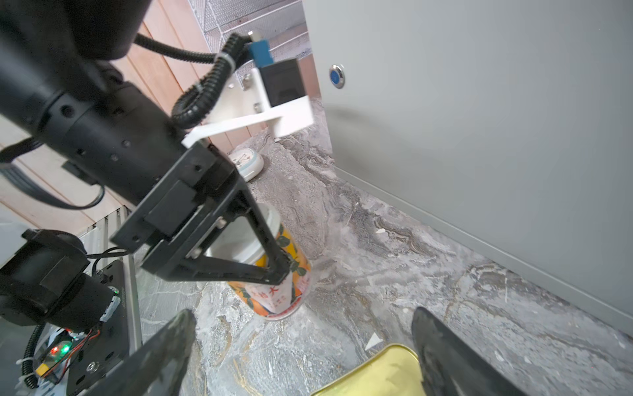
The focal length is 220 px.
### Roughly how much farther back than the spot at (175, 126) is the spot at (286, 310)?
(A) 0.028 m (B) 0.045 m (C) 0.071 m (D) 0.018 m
B

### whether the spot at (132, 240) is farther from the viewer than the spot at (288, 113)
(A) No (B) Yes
A

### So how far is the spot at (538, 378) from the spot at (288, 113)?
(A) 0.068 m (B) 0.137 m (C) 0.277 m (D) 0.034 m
C

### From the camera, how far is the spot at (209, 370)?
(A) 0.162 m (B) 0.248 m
B

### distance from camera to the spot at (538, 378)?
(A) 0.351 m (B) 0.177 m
B

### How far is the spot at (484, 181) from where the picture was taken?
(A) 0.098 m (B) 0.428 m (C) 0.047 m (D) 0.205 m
D

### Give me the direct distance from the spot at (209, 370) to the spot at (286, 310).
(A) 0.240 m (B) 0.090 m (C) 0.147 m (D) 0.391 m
C

